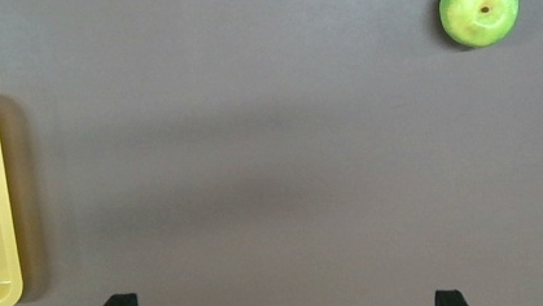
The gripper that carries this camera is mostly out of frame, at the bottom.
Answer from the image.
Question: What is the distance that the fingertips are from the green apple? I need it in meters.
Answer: 0.442

